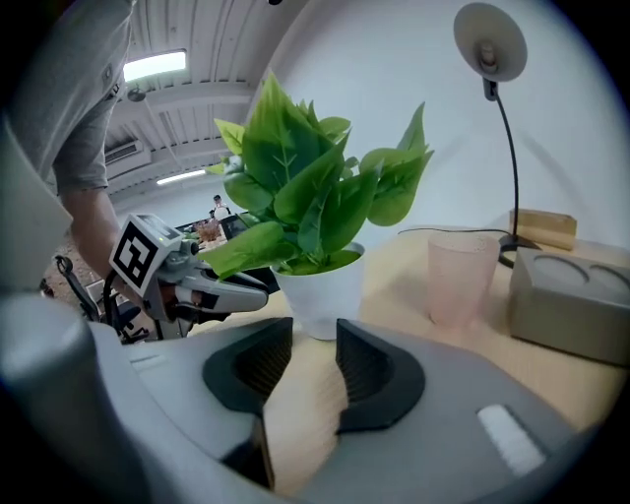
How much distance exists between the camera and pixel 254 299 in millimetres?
167

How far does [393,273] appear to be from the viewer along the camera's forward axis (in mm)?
284

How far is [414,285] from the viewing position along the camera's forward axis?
22.4cm

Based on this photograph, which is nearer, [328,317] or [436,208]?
[328,317]

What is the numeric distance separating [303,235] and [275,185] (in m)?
0.050

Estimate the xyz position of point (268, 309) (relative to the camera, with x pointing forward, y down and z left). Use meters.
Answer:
(0.249, 0.109, 0.086)

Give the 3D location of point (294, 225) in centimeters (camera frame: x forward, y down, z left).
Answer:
(12.8, -2.0, 1.9)

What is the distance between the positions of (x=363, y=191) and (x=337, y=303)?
10.8 cm

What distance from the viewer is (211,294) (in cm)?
14.4

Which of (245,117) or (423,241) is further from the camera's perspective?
(245,117)

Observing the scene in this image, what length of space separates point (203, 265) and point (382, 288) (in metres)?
0.289

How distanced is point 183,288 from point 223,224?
2.911 ft

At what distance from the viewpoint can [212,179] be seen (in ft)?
12.462

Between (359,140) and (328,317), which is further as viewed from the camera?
(359,140)

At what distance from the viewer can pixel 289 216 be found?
131 mm

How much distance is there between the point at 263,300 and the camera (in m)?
0.174

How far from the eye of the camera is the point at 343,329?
0.098m

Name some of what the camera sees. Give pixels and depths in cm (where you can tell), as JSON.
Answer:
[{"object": "white pot", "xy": [320, 291], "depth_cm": 13.5}, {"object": "pale pink cup", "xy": [461, 276]}]
